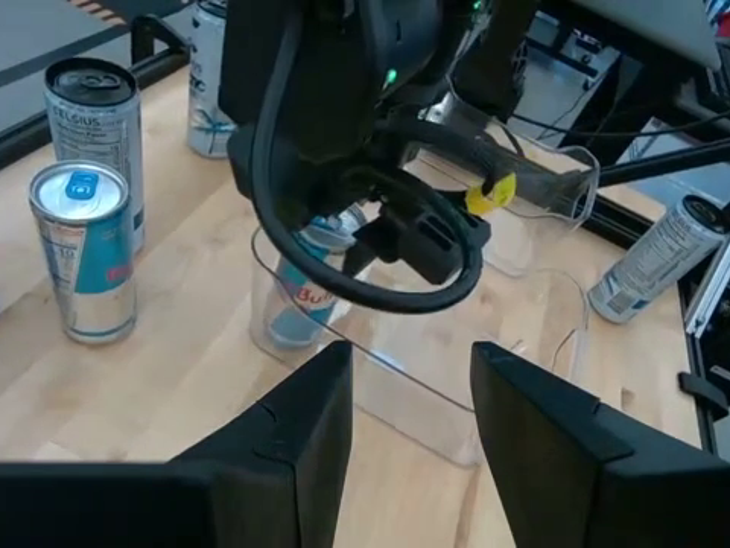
distance the surface at (x=464, y=209) to the surface at (x=534, y=253)	38.7 cm.
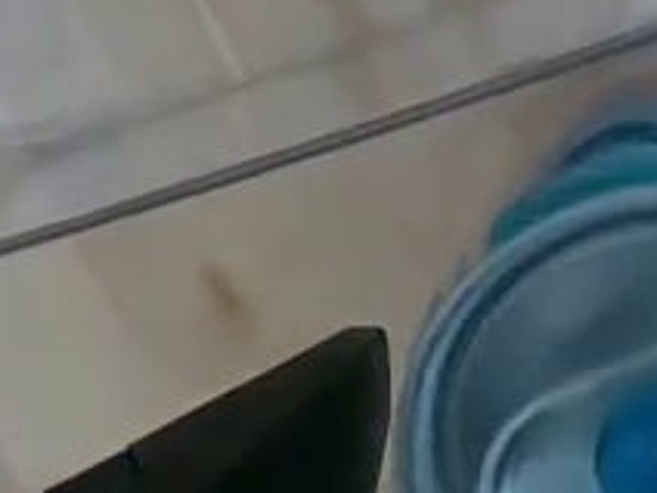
distance the surface at (x=472, y=364) to the surface at (x=627, y=376)	1.4 cm.
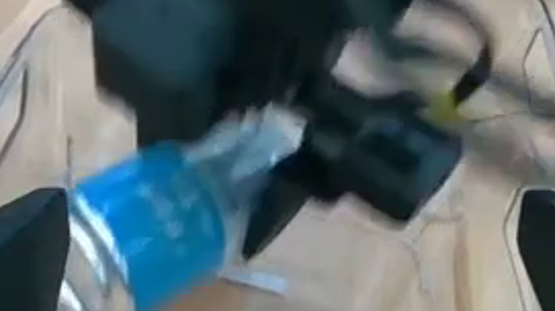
distance the surface at (x=365, y=199) to the surface at (x=383, y=174)	1.2 cm.
